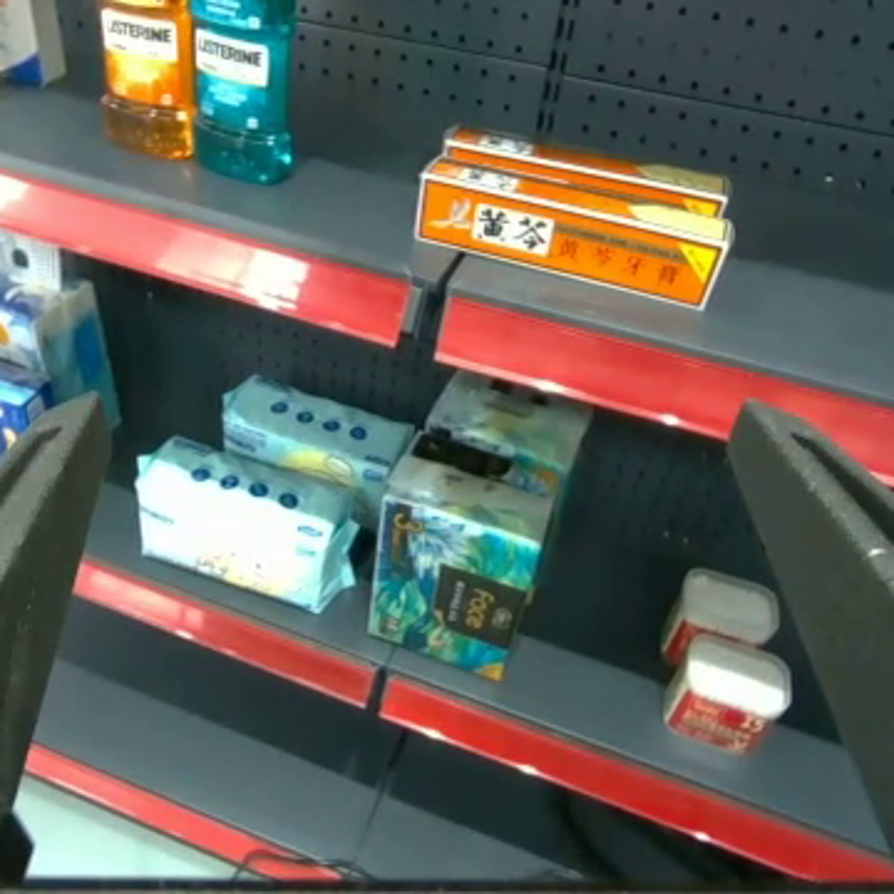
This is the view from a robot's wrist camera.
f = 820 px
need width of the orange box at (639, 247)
Approximately 4.9 centimeters.
